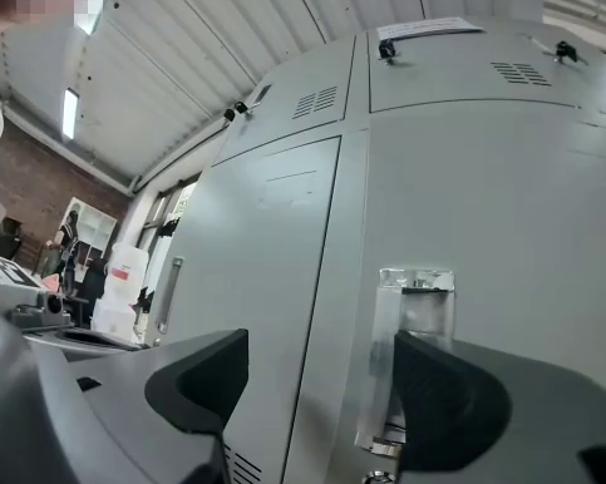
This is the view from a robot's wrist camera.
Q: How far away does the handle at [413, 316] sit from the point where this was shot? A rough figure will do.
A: 10 centimeters
